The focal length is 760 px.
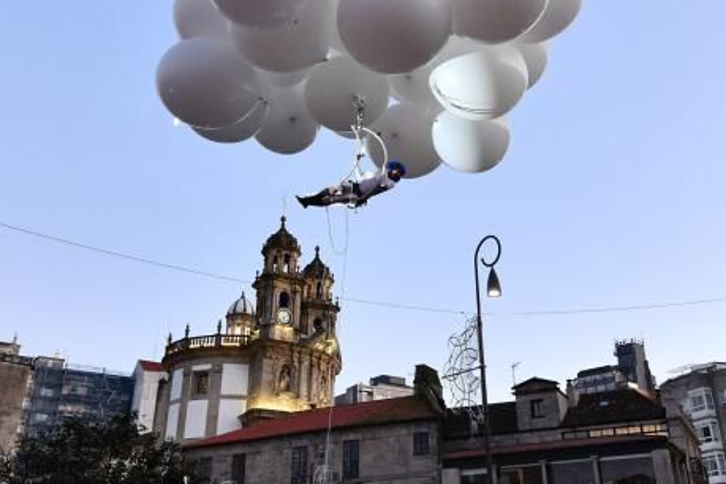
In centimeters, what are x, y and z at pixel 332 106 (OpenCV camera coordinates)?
(-24, -107, 583)

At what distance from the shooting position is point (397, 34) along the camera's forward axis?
4.43 metres

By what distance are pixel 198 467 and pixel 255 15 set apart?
1597 inches

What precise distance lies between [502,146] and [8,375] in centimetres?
6837

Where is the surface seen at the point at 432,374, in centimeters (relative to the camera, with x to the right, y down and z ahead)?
(345, 641, 3846)

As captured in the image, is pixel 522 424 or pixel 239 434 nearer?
pixel 522 424

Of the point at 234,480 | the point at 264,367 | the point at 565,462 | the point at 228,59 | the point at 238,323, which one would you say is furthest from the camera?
the point at 238,323

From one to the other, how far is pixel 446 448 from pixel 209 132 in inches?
1209

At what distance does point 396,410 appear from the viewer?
3692cm

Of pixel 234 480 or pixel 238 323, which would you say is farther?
pixel 238 323

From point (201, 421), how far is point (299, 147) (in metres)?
49.7

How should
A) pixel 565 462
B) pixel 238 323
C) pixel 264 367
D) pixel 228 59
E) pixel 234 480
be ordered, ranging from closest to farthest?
pixel 228 59 < pixel 565 462 < pixel 234 480 < pixel 264 367 < pixel 238 323

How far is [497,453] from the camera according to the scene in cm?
3339

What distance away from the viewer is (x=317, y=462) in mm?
37327

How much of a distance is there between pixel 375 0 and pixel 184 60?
5.17ft

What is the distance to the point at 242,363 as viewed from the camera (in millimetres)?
54441

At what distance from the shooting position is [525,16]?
454 centimetres

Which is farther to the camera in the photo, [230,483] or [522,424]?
[230,483]

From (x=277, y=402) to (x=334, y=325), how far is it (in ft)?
27.5

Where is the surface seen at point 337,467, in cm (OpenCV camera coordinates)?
(-119, 1042, 3686)

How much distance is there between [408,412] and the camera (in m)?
36.0

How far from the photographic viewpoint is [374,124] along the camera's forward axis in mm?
5993

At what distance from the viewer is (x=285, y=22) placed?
4.75 metres
